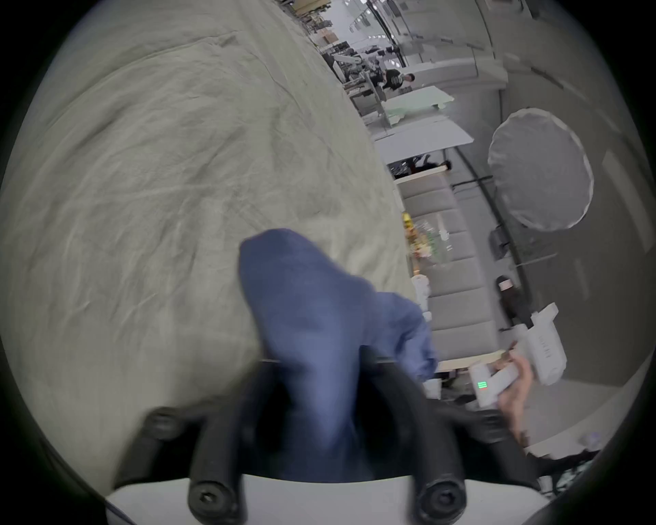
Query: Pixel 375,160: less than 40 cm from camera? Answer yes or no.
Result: no
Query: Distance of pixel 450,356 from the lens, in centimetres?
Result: 69.0 cm
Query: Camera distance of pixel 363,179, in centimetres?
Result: 36.5 cm
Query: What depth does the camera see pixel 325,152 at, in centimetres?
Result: 21.5 cm
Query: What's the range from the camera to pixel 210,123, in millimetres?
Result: 79 mm
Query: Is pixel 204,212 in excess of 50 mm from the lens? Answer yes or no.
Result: yes
